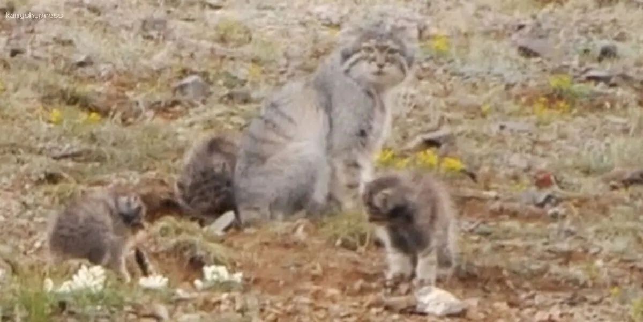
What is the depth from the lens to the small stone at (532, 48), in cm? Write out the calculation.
Edge pixels: (516, 45), (552, 47)
True size across the line of sight ~ 28.0 cm
Size in pixels = sqrt((552 - 516)**2 + (47 - 45)**2) = 36 px
Focal length ~ 1700 px
Distance from the camera = focal length * true size / size in pixels = 1700 * 28.0 / 36 = 1322.2 cm
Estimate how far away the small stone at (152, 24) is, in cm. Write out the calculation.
Edge pixels: (141, 24), (167, 24)
True size across the line of sight ~ 20.9 cm
Size in pixels = 167 - 141 = 26 px
Distance from the camera = focal length * true size / size in pixels = 1700 * 20.9 / 26 = 1366.5 cm
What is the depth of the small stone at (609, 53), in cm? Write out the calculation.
Edge pixels: (597, 55), (618, 55)
True size across the line of sight ~ 16.2 cm
Size in pixels = 618 - 597 = 21 px
Distance from the camera = focal length * true size / size in pixels = 1700 * 16.2 / 21 = 1311.4 cm
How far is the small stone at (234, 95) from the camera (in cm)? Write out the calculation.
Edge pixels: (220, 97), (252, 97)
True size across the line of sight ~ 22.1 cm
Size in pixels = 252 - 220 = 32 px
Distance from the camera = focal length * true size / size in pixels = 1700 * 22.1 / 32 = 1174.1 cm
